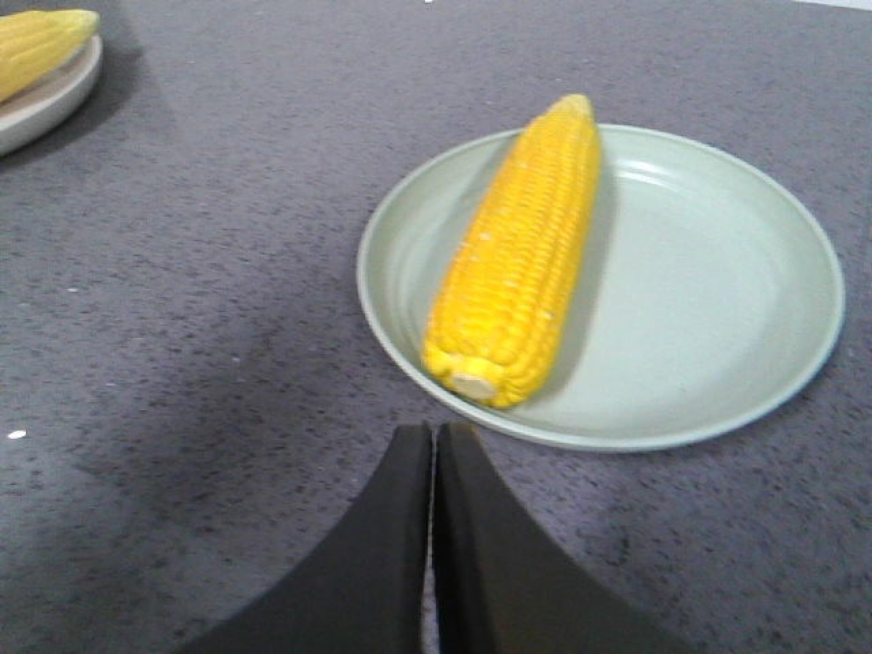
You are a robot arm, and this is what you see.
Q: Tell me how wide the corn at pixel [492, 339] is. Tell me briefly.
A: Just about 1.9 inches.
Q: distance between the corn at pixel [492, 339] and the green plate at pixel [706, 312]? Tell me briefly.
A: Straight line: 4.2 inches.
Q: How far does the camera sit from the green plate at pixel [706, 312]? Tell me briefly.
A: Roughly 11.5 inches from the viewpoint.
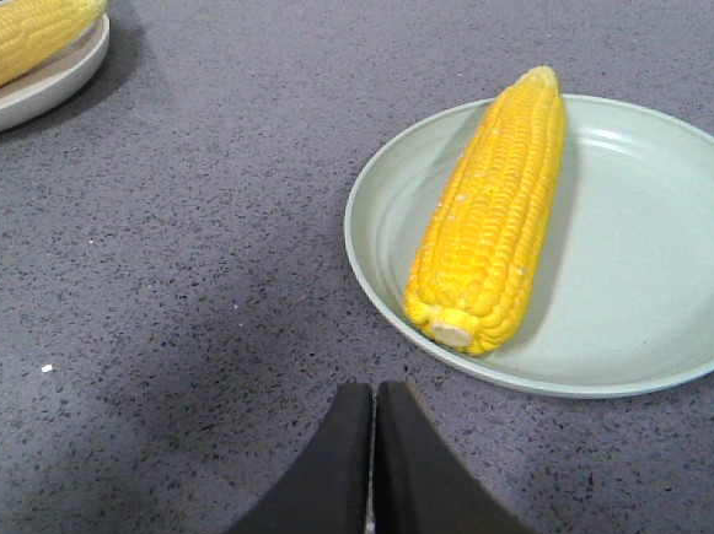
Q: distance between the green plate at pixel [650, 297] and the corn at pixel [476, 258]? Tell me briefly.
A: Straight line: 3.5 inches.
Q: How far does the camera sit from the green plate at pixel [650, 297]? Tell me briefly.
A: Roughly 10.9 inches from the viewpoint.
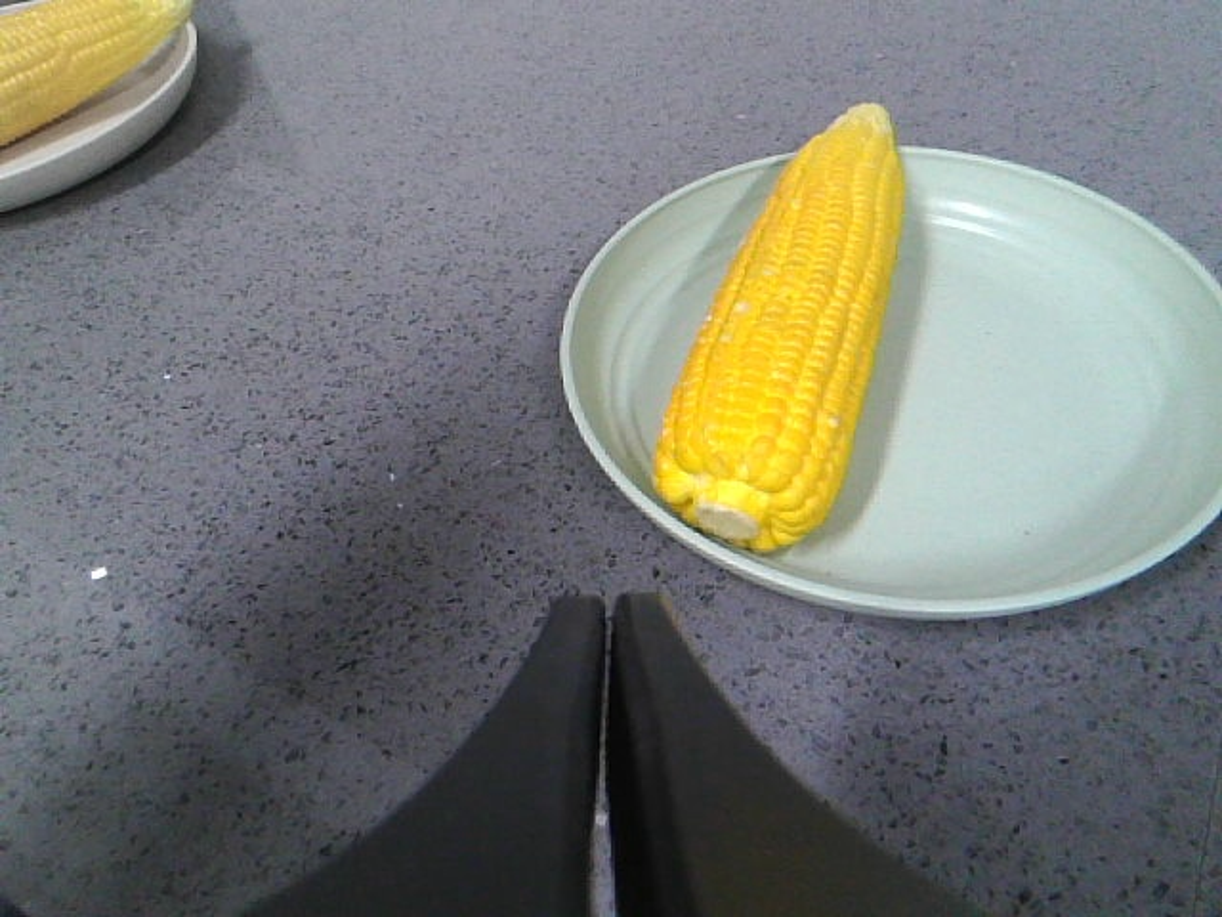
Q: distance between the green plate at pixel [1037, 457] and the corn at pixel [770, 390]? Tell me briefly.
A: Straight line: 3.5 inches.
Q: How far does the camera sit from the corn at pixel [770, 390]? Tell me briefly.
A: Roughly 9.9 inches from the viewpoint.
